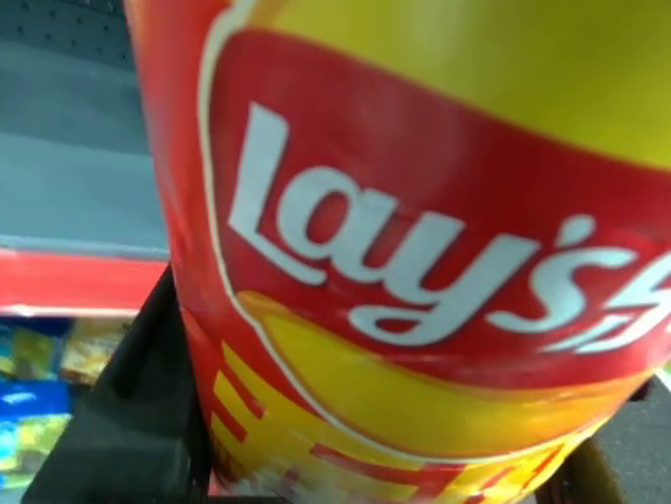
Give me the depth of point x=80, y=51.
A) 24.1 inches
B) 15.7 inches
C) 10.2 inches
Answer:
A) 24.1 inches
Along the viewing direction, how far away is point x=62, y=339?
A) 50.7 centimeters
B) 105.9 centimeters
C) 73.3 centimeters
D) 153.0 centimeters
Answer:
C) 73.3 centimeters
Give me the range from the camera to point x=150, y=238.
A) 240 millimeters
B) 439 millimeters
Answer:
B) 439 millimeters
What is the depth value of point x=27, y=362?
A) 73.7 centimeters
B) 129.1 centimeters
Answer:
A) 73.7 centimeters
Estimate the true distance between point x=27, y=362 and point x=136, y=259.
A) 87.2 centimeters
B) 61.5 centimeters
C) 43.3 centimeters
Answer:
C) 43.3 centimeters
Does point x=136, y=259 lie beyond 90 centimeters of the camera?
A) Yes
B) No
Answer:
B) No
